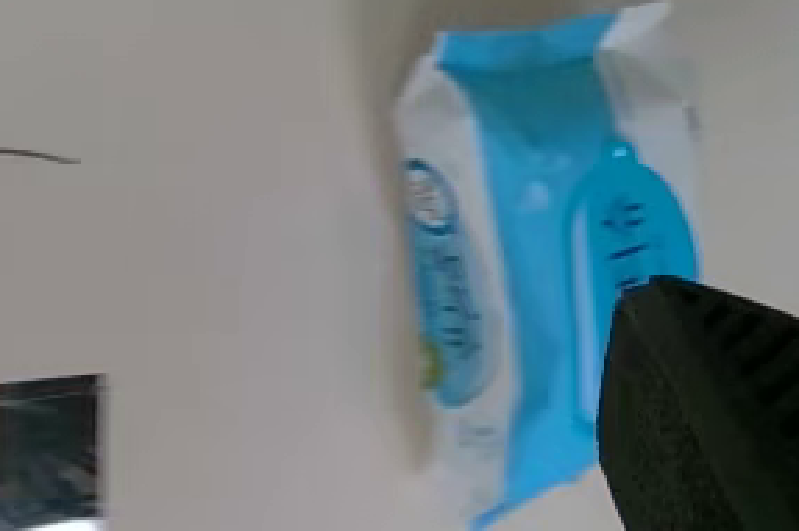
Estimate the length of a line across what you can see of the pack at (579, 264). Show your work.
Real span: about 7.6 cm
Opposite edges: (414, 287), (698, 248)
Apparent span = sqrt((698 - 414)^2 + (287 - 248)^2) = 287 px
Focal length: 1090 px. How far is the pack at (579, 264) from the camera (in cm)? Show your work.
Depth = focal length * real span / apparent span = 1090 * 7.6 / 287 = 28.9 cm
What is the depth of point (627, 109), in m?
0.28
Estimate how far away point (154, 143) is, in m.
0.27
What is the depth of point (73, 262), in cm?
26.5
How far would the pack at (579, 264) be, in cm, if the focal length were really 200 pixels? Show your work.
Depth = focal length * real span / apparent span = 200 * 7.6 / 287 = 5.3 cm
